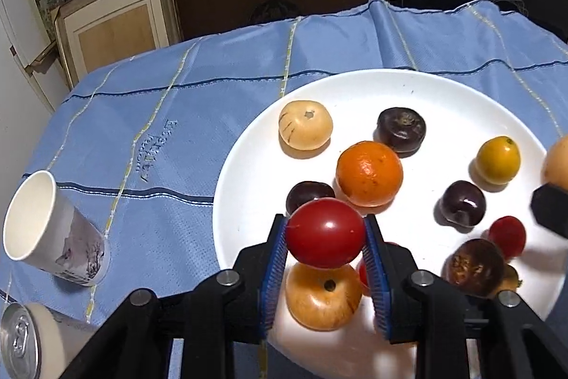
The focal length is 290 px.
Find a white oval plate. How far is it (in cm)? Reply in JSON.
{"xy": [258, 175], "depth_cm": 21.4}
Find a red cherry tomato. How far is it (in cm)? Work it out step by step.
Position in the image: (326, 229)
Edges: (285, 233), (365, 233)
Size in the image = 365 − 285 = 80 px
True size ≈ 3.0 cm
Depth = focal length × true size / size in the image = 290 × 3.0 / 80 = 10.9 cm
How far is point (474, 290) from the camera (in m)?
0.13
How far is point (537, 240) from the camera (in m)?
0.16
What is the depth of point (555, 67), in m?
0.32
